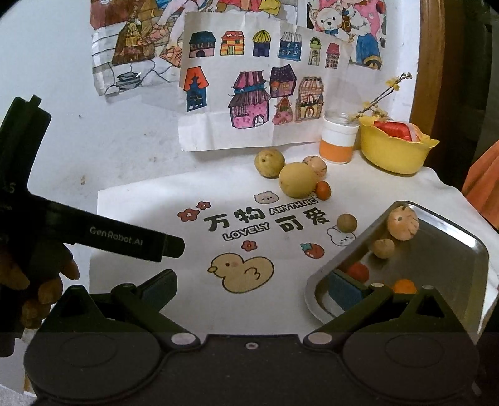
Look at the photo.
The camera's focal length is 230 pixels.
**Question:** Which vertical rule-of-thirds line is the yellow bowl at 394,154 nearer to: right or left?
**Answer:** right

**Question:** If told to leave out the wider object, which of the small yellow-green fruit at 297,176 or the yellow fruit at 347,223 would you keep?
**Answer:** the yellow fruit

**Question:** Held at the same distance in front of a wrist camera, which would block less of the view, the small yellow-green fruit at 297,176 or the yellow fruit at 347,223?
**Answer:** the yellow fruit

